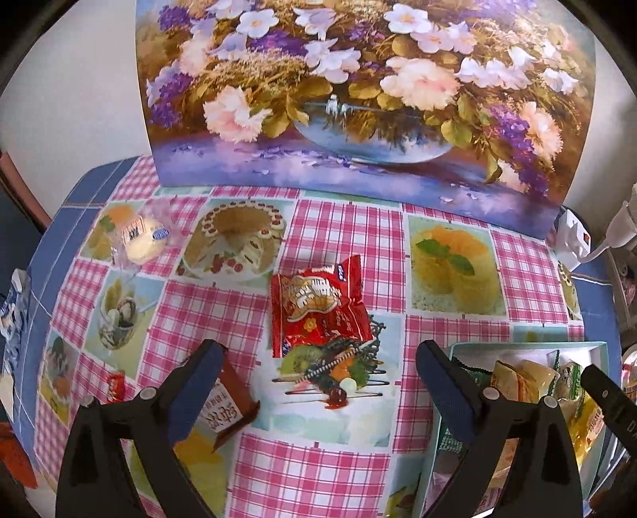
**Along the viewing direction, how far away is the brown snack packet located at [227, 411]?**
Approx. 15.3 centimeters

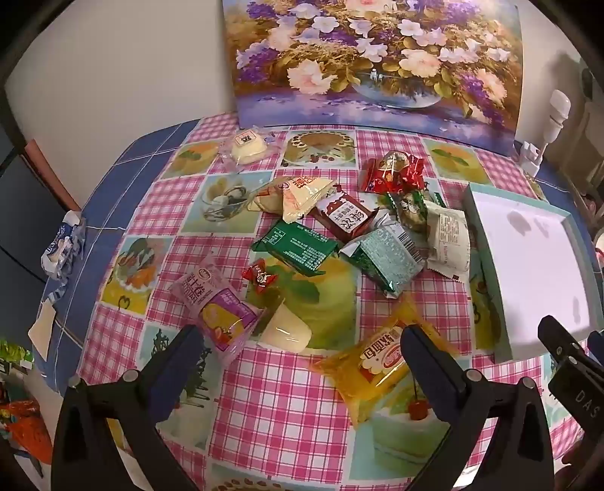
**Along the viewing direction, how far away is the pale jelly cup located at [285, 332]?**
Approx. 18.4 centimeters

